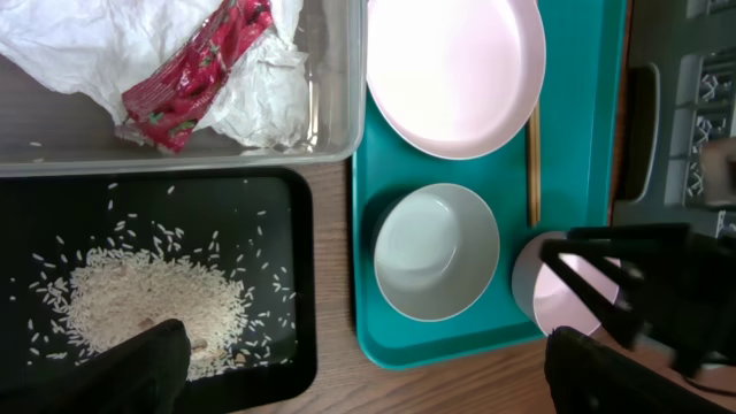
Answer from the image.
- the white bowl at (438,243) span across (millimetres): 123
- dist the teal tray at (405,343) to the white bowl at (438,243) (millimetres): 107
